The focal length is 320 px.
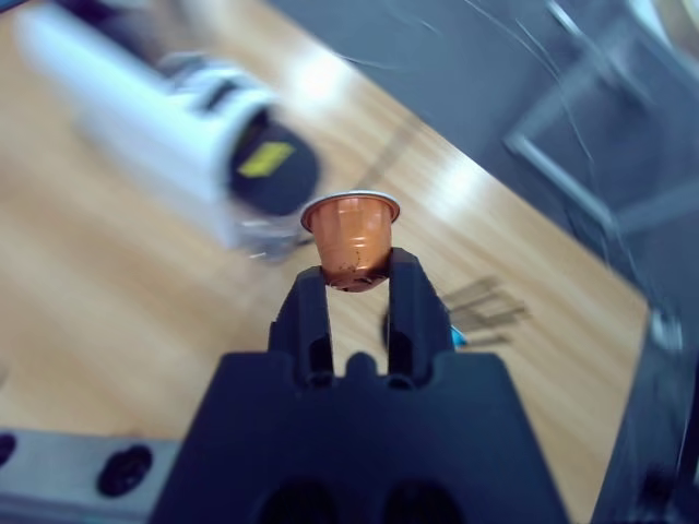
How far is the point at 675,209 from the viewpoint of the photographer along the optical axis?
151.1cm

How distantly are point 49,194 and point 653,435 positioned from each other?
2.352 meters

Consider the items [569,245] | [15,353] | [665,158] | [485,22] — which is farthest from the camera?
[665,158]

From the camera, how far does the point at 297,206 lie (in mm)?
313

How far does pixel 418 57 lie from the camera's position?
1.747 metres

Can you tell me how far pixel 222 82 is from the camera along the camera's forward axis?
26.4cm

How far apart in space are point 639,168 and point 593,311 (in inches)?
85.48

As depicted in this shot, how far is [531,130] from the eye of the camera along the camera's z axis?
1.598 meters

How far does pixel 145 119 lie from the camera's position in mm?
271

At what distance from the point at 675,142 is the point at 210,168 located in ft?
10.949

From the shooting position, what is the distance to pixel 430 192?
57.4 cm

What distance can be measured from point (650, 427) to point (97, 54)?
2.301m

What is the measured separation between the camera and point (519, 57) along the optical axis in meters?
2.023

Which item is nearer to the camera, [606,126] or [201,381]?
[201,381]

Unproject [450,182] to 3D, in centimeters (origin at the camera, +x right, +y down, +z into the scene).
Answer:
(16.7, -17.2, 59.2)

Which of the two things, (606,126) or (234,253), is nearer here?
(234,253)

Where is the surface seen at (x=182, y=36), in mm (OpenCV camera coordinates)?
(-287, -394, 522)
